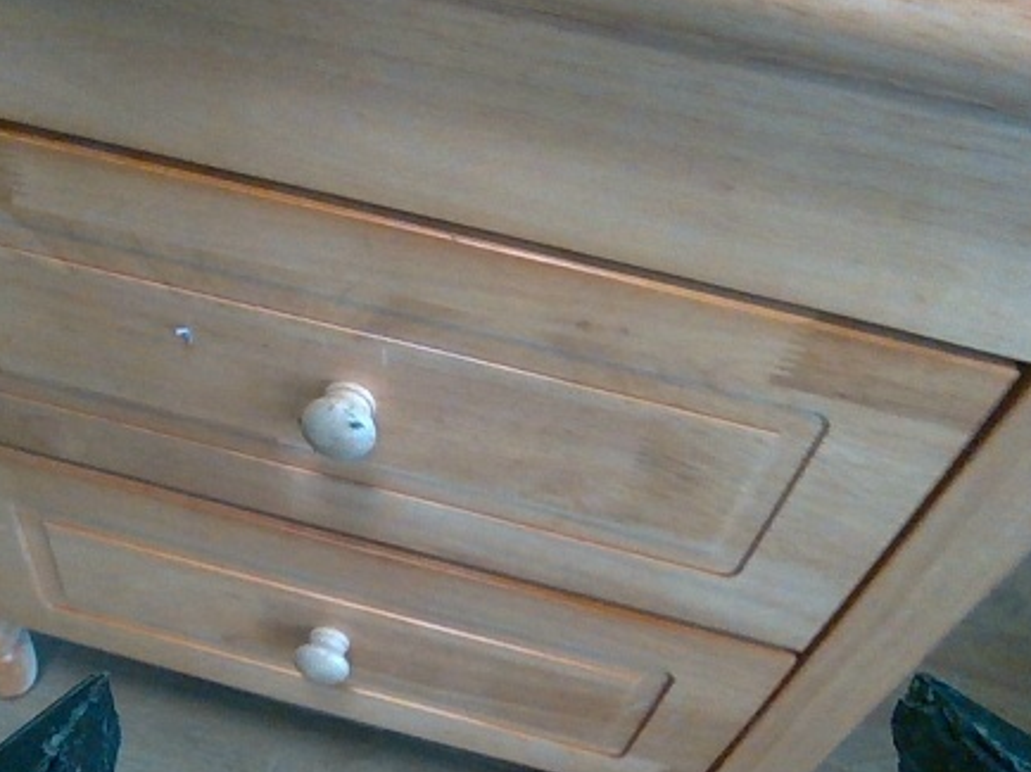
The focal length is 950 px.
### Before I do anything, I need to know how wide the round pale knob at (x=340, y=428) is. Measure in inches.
1.0 in

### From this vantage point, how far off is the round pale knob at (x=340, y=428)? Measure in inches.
12.2 in

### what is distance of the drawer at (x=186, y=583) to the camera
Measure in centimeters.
43.1 cm

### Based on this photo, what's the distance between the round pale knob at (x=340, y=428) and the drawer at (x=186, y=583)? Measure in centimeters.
15.9 cm

